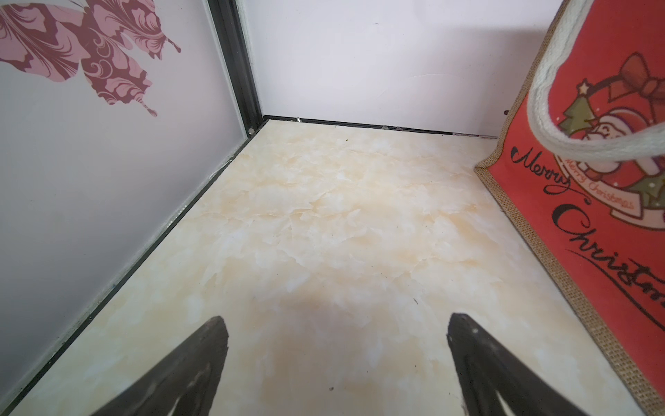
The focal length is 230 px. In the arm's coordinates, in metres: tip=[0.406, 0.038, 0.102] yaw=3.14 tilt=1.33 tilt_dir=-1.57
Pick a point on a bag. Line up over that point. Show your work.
Bag: at (580, 198)
Going straight down, the gripper lands at: (337, 389)
Gap right in the picture: about 0.198 m
Gap up in the picture: about 0.100 m
Picture right, in the arm's axes = (cos(yaw), sin(yaw)) = (cos(3.14), sin(3.14)) = (-1.000, 0.002)
Picture up, in the arm's axes = (-sin(yaw), cos(yaw)) = (-0.002, -1.000)
Move = gap right * picture right + gap up * picture up = 0.198 * (-1.000, 0.002) + 0.100 * (-0.002, -1.000) = (-0.198, -0.100) m
Goal = tip + move = (0.406, 0.038) + (-0.198, -0.100) = (0.208, -0.062) m
Distance to move = sqrt((-0.198)^2 + (-0.100)^2) = 0.222 m
Lined up already (within 0.02 m)? 0.222 >= 0.02, so no
